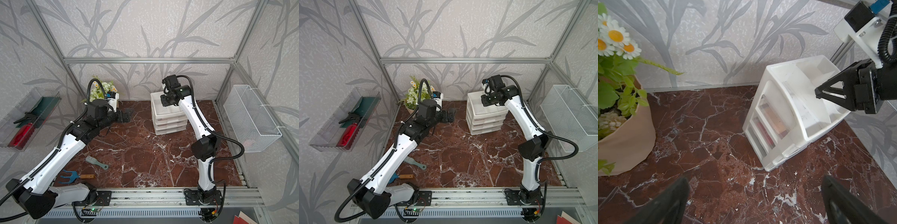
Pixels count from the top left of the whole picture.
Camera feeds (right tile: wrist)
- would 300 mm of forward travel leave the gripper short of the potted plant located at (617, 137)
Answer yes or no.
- No.
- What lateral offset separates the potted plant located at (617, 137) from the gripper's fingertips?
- Estimate: 9.2 in to the left.
